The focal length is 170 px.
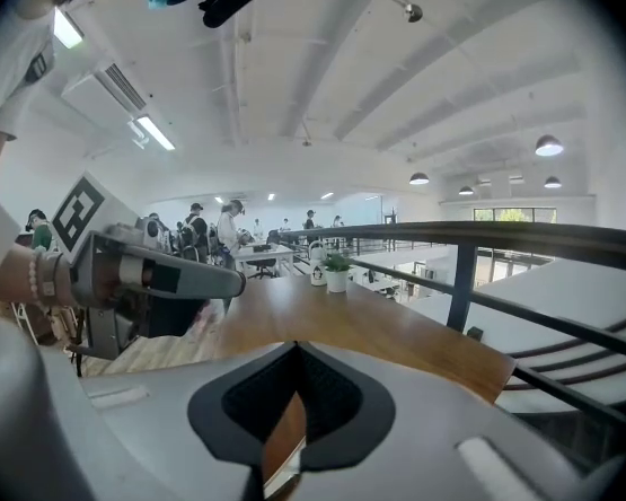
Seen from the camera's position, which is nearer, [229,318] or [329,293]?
[229,318]

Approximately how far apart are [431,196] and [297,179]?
4501mm

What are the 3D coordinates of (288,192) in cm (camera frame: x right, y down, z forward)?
(-62.0, -148.9, 421.0)

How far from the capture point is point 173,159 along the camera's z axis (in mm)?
3157

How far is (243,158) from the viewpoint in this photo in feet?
12.012

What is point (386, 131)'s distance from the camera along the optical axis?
3.666 metres

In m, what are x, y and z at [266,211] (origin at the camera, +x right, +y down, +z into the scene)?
(-1.207, -1.034, 4.333)

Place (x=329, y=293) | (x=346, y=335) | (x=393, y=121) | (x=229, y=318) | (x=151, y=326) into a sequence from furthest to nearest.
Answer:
(x=393, y=121)
(x=329, y=293)
(x=229, y=318)
(x=346, y=335)
(x=151, y=326)

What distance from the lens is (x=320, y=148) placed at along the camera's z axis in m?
4.012

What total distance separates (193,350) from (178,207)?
393.7 cm

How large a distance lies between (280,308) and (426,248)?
6.075 metres

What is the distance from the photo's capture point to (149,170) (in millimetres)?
3016

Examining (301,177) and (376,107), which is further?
(301,177)

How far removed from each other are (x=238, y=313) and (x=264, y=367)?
0.556 metres

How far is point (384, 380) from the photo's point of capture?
2.39 inches

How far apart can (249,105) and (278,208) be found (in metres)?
2.472

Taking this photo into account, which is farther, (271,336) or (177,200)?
(177,200)

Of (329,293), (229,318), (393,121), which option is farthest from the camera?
(393,121)

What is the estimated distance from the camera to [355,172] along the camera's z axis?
4.391 m

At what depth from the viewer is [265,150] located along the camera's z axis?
3.735 m

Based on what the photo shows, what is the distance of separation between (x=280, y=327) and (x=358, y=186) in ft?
15.581

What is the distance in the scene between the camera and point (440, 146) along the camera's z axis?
12.012ft

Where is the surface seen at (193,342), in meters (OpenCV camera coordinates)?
(-1.212, 0.941, 1.368)
